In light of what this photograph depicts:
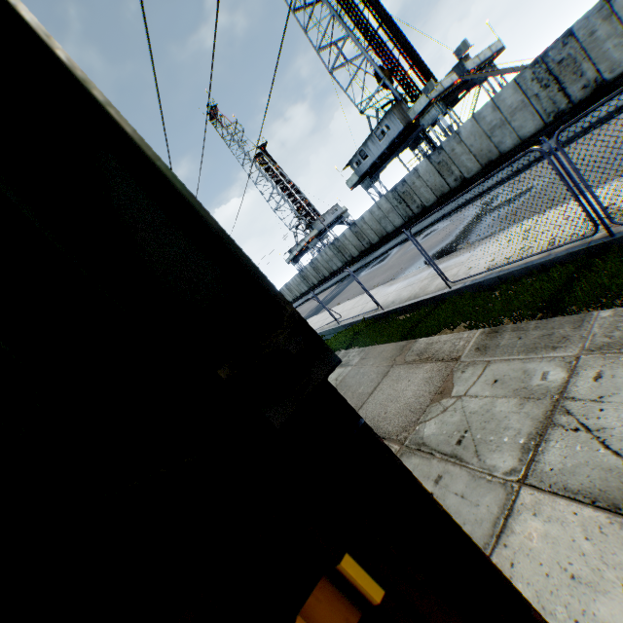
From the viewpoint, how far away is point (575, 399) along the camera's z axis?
366 centimetres

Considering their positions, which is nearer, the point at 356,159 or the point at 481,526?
the point at 481,526

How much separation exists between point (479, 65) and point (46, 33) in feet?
117

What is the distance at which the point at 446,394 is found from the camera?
5.40 meters

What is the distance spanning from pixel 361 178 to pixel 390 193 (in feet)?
22.5

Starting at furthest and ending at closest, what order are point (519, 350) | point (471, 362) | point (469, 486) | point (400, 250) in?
point (400, 250) → point (471, 362) → point (519, 350) → point (469, 486)

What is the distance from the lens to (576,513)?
2.80 m

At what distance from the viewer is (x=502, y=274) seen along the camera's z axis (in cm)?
753

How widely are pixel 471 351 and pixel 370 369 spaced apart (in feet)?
10.2

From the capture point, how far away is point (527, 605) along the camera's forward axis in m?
0.96

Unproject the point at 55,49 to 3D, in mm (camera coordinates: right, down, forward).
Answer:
(-579, -595, 706)

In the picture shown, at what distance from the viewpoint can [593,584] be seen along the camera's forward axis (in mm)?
2377

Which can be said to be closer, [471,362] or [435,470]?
[435,470]

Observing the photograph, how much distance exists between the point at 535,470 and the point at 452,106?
37.0 m

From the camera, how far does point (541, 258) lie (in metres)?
6.79

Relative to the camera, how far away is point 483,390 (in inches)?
191

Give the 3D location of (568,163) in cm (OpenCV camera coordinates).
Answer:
(443, -256, 538)

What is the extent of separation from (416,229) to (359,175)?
10866 mm

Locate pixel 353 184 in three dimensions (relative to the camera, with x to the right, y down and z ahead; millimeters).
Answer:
(4301, -12903, 31641)

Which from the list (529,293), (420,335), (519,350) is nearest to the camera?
(519,350)

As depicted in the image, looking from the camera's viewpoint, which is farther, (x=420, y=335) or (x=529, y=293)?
(x=420, y=335)

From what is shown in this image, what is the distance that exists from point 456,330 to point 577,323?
2.80 meters

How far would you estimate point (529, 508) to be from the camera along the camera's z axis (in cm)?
310
